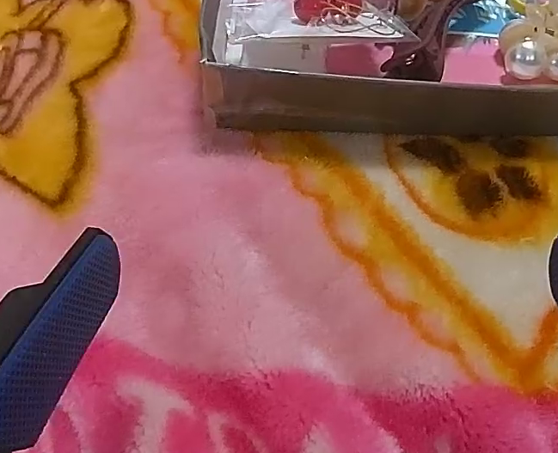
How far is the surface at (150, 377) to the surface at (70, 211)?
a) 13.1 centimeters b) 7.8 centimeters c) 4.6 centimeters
b)
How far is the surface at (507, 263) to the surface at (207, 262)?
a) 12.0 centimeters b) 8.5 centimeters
a)
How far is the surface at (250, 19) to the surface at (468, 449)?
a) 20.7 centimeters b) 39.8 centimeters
a)
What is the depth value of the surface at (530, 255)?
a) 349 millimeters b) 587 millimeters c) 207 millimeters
c)
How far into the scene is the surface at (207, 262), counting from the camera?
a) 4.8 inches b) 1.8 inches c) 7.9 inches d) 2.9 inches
c)
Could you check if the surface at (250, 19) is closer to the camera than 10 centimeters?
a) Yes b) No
b)
